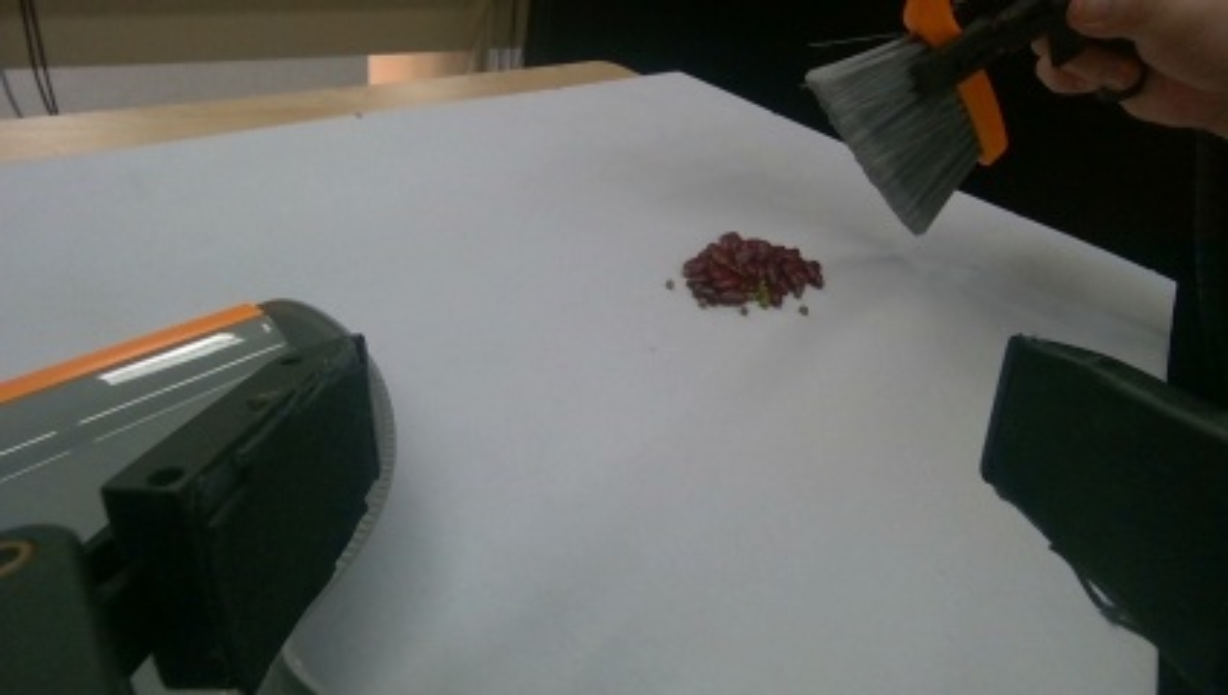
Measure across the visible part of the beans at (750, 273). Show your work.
Real span ~ 8.5 cm
Edge pixels: (685, 264), (823, 283)
Apparent span = sqrt((823 - 685)**2 + (283 - 264)**2) = 139 px
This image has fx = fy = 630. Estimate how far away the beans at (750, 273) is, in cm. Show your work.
Distance = focal length * real span / apparent span = 630 * 8.5 / 139 = 38.5 cm
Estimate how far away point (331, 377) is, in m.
0.077
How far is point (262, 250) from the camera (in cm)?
29.0
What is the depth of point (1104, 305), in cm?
43.6
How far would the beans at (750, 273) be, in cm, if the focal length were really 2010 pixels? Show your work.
Distance = focal length * real span / apparent span = 2010 * 8.5 / 139 = 122.9 cm
